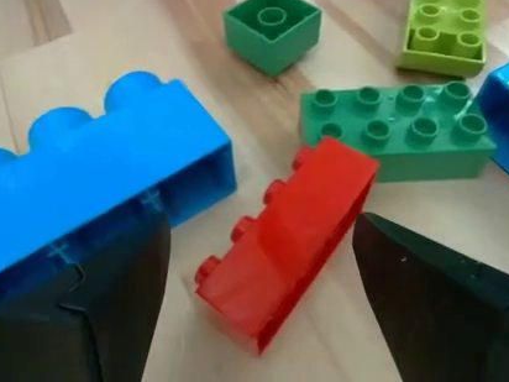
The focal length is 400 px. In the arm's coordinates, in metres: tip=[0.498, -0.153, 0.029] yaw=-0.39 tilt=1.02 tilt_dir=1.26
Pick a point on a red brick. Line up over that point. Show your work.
Red brick: pixel (283, 245)
Where the gripper would land: (267, 242)
Gap right in the picture ≈ 0.005 m
Gap up in the picture ≈ -0.001 m
Picture right, in the arm's axes = (cos(yaw), sin(yaw)) = (cos(-0.39), sin(-0.39)) = (0.925, -0.380)
Picture up, in the arm's axes = (-sin(yaw), cos(yaw)) = (0.380, 0.925)
Move = gap right × picture right + gap up × picture up = 0.005 × (0.925, -0.380) + (-0.001) × (0.380, 0.925) = (0.004, -0.003) m
Target = tip + move = (0.498, -0.153) + (0.004, -0.003) = (0.502, -0.156) m
Length of the move = √(0.004² + (-0.003)²) = 0.005 m
Lined up already (within 0.02 m)? 0.005 < 0.02, so yes
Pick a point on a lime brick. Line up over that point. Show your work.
Lime brick: pixel (445, 17)
Where the gripper would land: (267, 242)
Gap right in the picture ≈ 0.085 m
Gap up in the picture ≈ 0.107 m
Picture right, in the arm's axes = (cos(yaw), sin(yaw)) = (cos(-0.39), sin(-0.39)) = (0.925, -0.380)
Picture up, in the arm's axes = (-sin(yaw), cos(yaw)) = (0.380, 0.925)
Move = gap right × picture right + gap up × picture up = 0.085 × (0.925, -0.380) + 0.107 × (0.380, 0.925) = (0.119, 0.067) m
Target = tip + move = (0.498, -0.153) + (0.119, 0.067) = (0.617, -0.086) m
Length of the move = √(0.119² + 0.067²) = 0.137 m
Lined up already (within 0.02 m)? 0.137 ≥ 0.02, so no
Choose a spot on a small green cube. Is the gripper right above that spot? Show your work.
Small green cube: pixel (272, 27)
Where the gripper would land: (267, 242)
Gap right in the picture ≈ 0.008 m
Gap up in the picture ≈ 0.107 m
Picture right, in the arm's axes = (cos(yaw), sin(yaw)) = (cos(-0.39), sin(-0.39)) = (0.925, -0.380)
Picture up, in the arm's axes = (-sin(yaw), cos(yaw)) = (0.380, 0.925)
Move = gap right × picture right + gap up × picture up = 0.008 × (0.925, -0.380) + 0.107 × (0.380, 0.925) = (0.048, 0.096) m
Target = tip + move = (0.498, -0.153) + (0.048, 0.096) = (0.546, -0.057) m
Length of the move = √(0.048² + 0.096²) = 0.107 m
Lined up (within 0.02 m)? 0.107 ≥ 0.02, so no
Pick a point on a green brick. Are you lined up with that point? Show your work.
Green brick: pixel (394, 129)
Where the gripper would land: (267, 242)
Gap right in the picture ≈ 0.048 m
Gap up in the picture ≈ 0.044 m
Picture right, in the arm's axes = (cos(yaw), sin(yaw)) = (cos(-0.39), sin(-0.39)) = (0.925, -0.380)
Picture up, in the arm's axes = (-sin(yaw), cos(yaw)) = (0.380, 0.925)
Move = gap right × picture right + gap up × picture up = 0.048 × (0.925, -0.380) + 0.044 × (0.380, 0.925) = (0.061, 0.022) m
Target = tip + move = (0.498, -0.153) + (0.061, 0.022) = (0.559, -0.131) m
Length of the move = √(0.061² + 0.022²) = 0.065 m
Lined up (within 0.02 m)? 0.065 ≥ 0.02, so no
